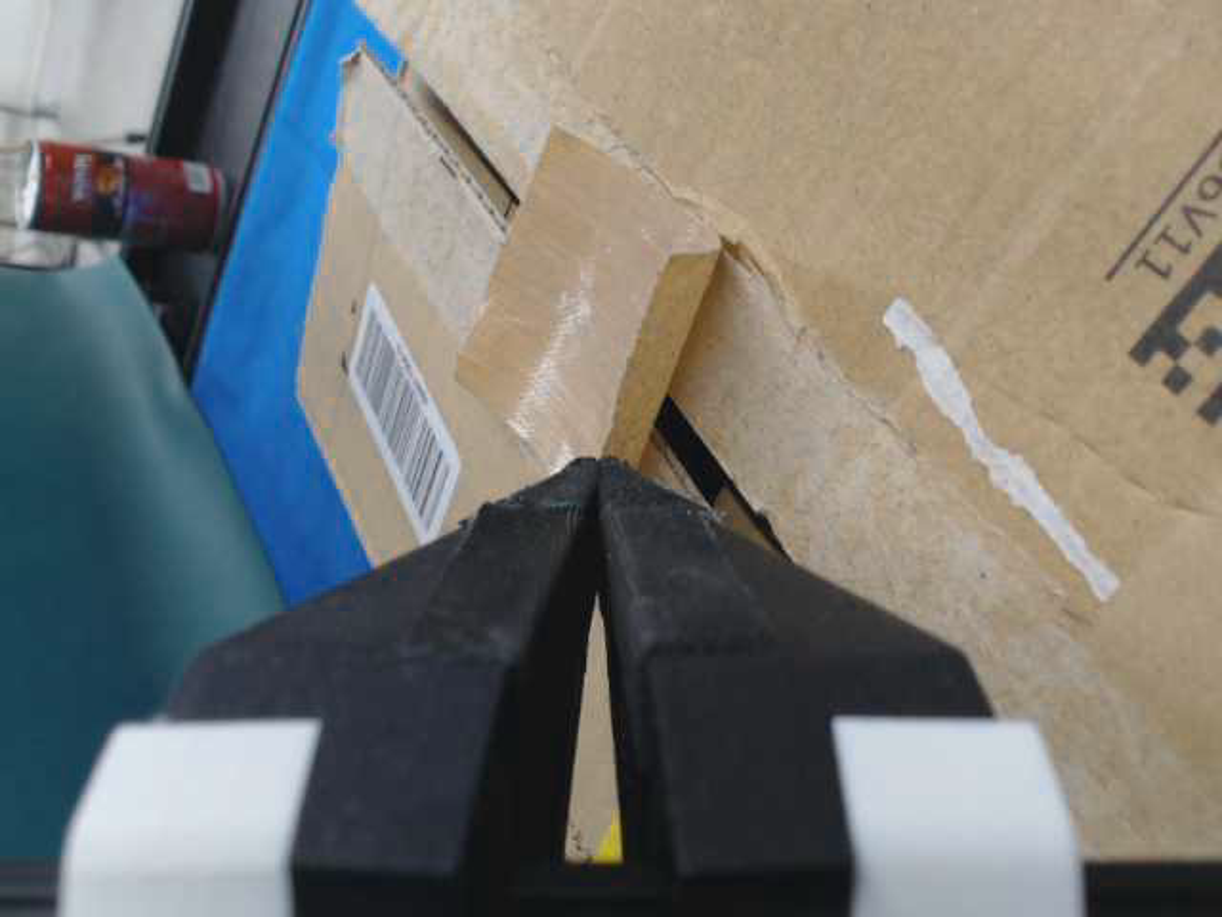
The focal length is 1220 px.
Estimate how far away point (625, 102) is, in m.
0.197
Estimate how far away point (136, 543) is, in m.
0.599
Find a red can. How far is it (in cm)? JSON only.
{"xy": [83, 190], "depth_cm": 64.4}
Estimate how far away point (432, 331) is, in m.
0.247
